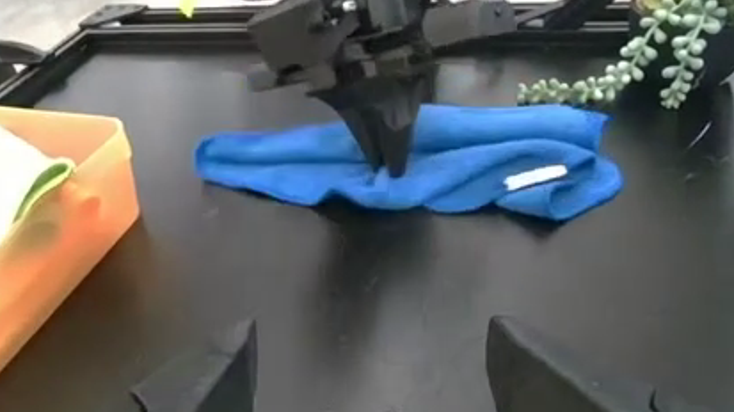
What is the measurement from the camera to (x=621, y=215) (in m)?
0.365

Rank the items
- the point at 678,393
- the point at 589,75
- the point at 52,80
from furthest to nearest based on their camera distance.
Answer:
1. the point at 52,80
2. the point at 589,75
3. the point at 678,393

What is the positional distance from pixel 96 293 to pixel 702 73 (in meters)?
0.452

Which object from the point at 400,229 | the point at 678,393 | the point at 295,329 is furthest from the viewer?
the point at 400,229

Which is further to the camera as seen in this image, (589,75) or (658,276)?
(589,75)

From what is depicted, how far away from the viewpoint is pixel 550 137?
39.3cm

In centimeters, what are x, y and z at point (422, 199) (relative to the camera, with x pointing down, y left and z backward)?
(-0.3, -3.5, -38.0)

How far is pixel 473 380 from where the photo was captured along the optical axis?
277 mm

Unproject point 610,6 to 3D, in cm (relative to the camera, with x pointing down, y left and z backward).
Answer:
(-18.1, -22.1, -55.6)

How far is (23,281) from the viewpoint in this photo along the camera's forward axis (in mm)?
301

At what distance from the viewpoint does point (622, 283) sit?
32.1cm

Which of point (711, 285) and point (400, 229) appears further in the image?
point (400, 229)

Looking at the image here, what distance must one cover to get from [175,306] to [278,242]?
7.6 centimetres

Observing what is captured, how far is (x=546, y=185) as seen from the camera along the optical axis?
14.55 inches

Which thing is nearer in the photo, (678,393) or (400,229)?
(678,393)

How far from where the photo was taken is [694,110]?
455 millimetres

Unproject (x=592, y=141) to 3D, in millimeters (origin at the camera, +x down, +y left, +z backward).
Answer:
(-42, -148, -395)

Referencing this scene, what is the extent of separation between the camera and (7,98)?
53.9cm

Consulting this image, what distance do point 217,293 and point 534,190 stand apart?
0.204 m

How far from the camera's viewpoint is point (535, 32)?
55.6 centimetres

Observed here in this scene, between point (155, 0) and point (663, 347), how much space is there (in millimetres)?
673

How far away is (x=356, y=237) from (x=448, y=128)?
0.342 feet

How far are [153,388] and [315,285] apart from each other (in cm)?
26.4
